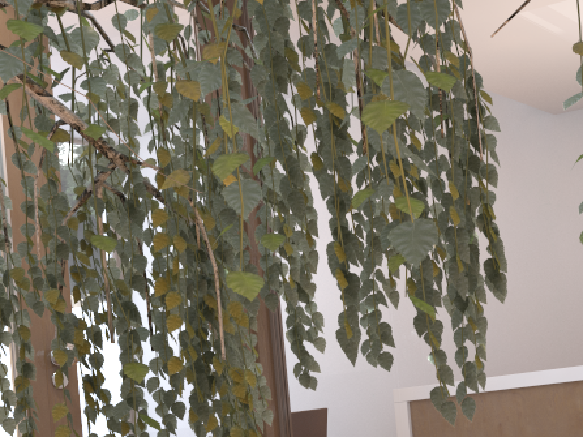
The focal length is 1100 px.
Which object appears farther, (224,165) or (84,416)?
(84,416)

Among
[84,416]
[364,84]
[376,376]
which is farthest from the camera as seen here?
[376,376]

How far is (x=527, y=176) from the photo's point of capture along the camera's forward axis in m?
3.98

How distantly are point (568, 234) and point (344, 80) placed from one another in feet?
8.72

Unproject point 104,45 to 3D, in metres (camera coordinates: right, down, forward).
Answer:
(-0.64, -0.61, 4.34)

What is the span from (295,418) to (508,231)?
121cm

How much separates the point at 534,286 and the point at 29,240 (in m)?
2.65

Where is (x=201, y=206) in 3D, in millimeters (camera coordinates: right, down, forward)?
(-118, -14, 1612)

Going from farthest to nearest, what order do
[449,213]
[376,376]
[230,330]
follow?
1. [376,376]
2. [230,330]
3. [449,213]

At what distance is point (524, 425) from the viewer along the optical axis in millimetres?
3908

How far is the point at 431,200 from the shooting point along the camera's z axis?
13.9 feet

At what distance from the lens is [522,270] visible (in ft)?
13.0

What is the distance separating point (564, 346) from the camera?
12.6 ft

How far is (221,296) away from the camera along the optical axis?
1.45 metres

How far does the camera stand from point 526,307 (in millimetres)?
3947

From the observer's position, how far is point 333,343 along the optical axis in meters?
4.48

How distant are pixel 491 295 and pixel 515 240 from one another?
23 centimetres

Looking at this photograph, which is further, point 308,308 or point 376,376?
point 376,376

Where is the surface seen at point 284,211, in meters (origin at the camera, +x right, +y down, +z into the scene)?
(-0.01, -0.01, 1.53)

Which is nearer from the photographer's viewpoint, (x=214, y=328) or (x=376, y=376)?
(x=214, y=328)

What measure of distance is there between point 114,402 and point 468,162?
3027 millimetres

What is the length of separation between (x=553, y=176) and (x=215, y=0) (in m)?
1.68

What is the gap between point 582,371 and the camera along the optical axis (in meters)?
3.78
